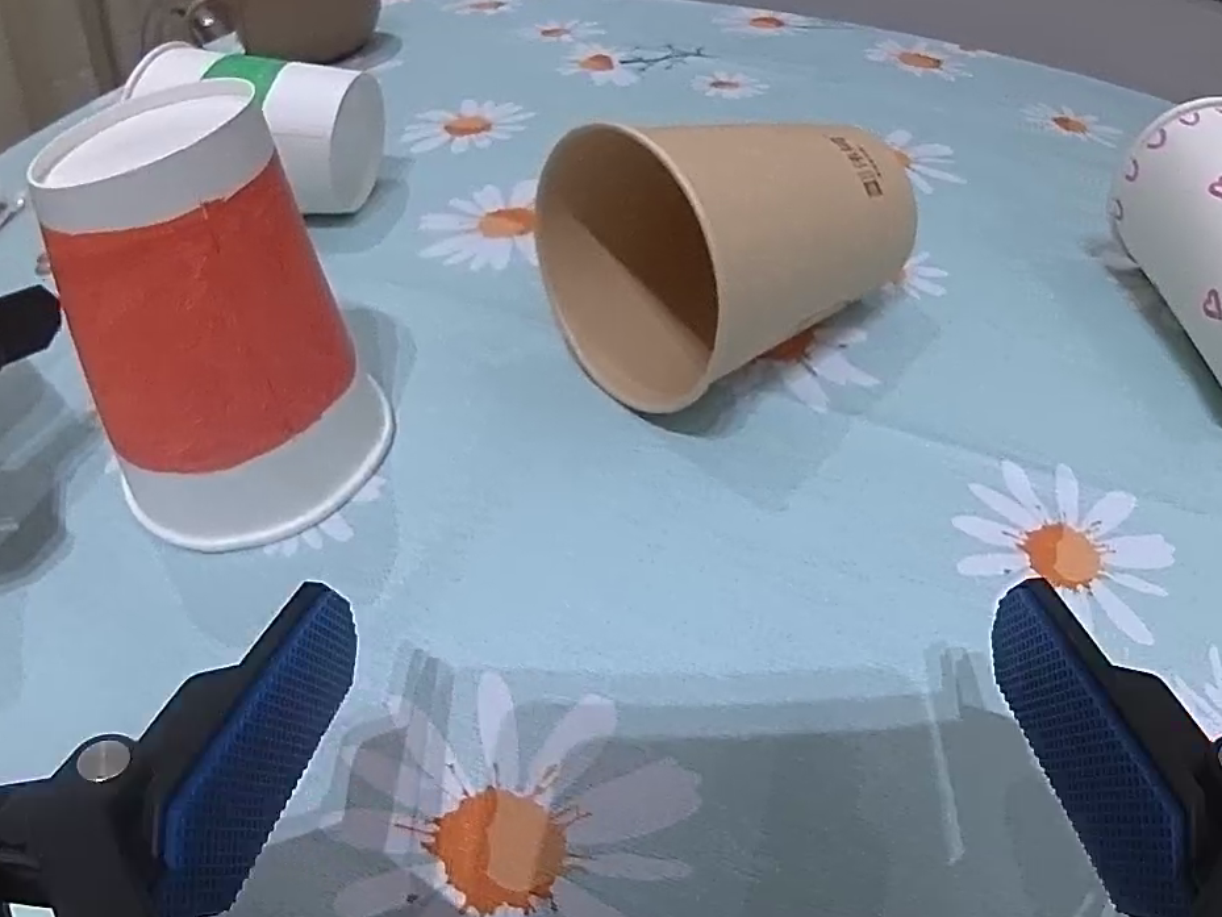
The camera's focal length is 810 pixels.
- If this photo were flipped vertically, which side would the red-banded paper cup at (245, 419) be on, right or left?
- Left.
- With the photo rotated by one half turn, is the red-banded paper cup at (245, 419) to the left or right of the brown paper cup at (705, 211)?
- Right.
